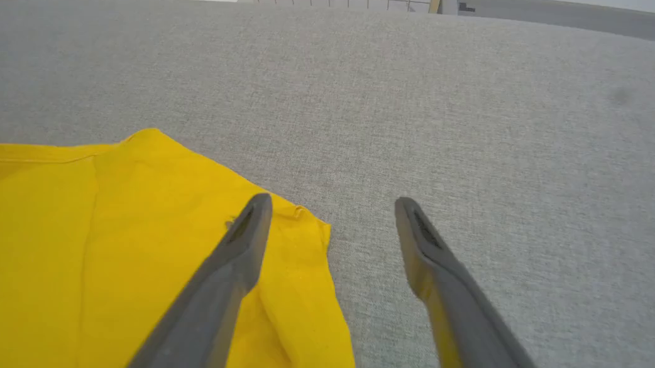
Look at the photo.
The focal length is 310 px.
Between the spot at pixel column 652, row 200 and the spot at pixel column 4, row 276, what's the distance? In centimetres, please. Round it. Number only.
35
Can you tell how far the spot at pixel column 104, row 54 is from the camera? In centimetres, please. Round it. Number only.
26
From where this photo was taken, how far away is the spot at pixel column 649, row 125? In centimetres, please. Round it. Number only.
20
Please report the distance between the lens and the spot at pixel column 119, row 83. In centimetres, please. Round it. Number only.
24
What's the distance to the spot at pixel column 43, row 228 from the camera position? In centimetres, please. Round it. Number only.
16
Which would the camera see as farther away: the spot at pixel column 183, row 26 or the spot at pixel column 4, row 276?
spot at pixel column 183, row 26
